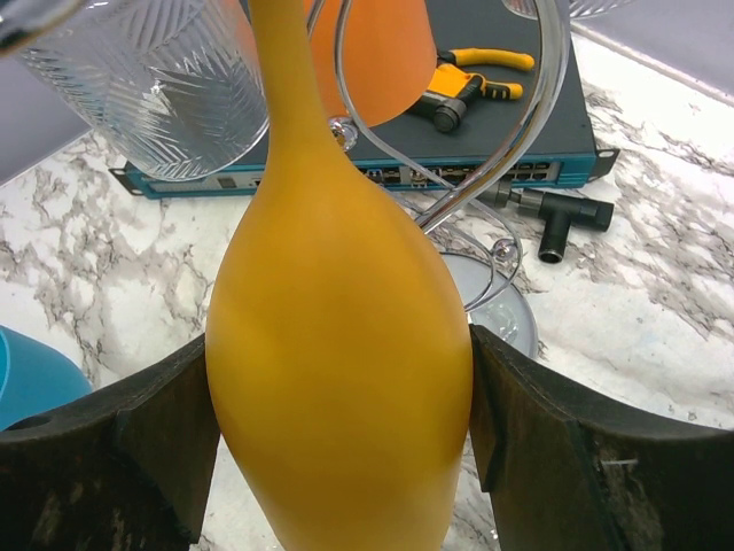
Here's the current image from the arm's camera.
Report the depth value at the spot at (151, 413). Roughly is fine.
~4 inches
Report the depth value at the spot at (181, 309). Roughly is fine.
~16 inches
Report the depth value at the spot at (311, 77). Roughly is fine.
~3 inches
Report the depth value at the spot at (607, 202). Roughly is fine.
~15 inches
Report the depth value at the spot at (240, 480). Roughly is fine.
~13 inches
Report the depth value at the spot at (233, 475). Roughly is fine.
~13 inches
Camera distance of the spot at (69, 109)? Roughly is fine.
~22 inches
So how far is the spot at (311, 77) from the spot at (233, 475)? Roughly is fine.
~13 inches
